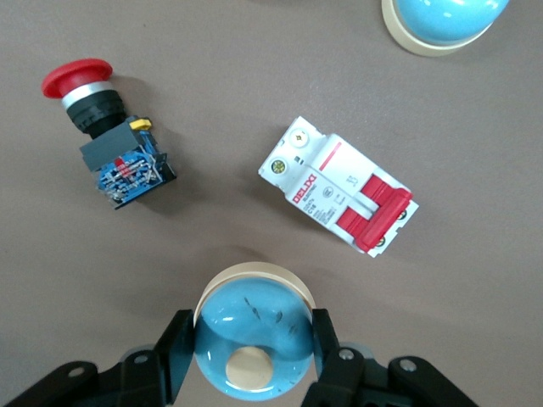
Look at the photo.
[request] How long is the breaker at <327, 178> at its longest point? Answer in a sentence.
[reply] It's 2.9 inches long.
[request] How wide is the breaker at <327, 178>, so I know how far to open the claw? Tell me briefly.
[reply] 1.4 inches, roughly.
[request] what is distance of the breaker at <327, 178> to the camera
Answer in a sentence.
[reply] It's roughly 5.6 inches from the lens.
